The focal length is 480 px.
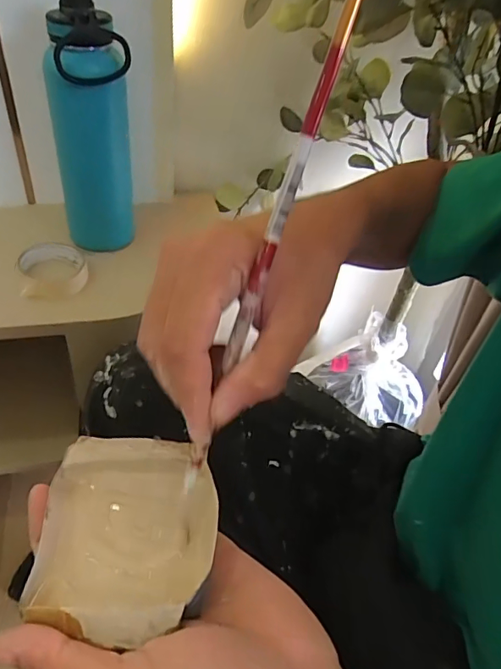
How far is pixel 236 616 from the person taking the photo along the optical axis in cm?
22.1

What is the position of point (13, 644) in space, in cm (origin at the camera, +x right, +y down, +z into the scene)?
(-9.8, 12.6, 19.0)

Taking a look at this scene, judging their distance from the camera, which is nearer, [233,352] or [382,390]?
[233,352]

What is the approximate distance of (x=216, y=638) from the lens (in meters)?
0.198

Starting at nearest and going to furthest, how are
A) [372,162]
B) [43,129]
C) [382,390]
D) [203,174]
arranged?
1. [43,129]
2. [372,162]
3. [203,174]
4. [382,390]

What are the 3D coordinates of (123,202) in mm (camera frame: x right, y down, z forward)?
(-171, -175, 621)

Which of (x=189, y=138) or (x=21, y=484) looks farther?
(x=21, y=484)

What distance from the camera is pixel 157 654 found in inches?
7.43

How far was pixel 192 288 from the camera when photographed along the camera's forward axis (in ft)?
0.664

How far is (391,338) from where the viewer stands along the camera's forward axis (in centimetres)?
86.9

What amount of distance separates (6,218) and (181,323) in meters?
0.632

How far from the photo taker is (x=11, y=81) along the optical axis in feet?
1.891

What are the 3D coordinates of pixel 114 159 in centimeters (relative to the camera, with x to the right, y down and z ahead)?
(-16.7, -21.4, 57.0)

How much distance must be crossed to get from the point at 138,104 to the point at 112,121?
0.701ft

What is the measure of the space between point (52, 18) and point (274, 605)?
55.2 centimetres

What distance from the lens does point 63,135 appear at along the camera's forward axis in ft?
1.758

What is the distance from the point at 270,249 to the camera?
20.9cm

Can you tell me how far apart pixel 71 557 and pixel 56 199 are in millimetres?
605

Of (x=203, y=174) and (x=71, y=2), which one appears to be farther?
(x=203, y=174)

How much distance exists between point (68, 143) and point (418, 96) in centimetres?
40.1

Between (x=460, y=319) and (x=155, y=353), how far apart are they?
54.2 cm

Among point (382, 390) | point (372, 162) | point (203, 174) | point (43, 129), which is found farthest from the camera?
point (382, 390)

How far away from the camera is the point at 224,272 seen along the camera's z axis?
207 mm
